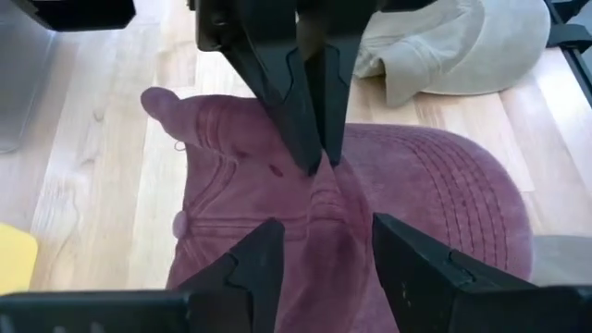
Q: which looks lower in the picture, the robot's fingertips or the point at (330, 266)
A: The point at (330, 266)
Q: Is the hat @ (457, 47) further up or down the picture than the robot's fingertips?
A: Up
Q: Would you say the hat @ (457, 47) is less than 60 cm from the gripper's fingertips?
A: Yes
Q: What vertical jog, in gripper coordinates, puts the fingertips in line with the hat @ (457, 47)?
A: Up by 6.8 cm
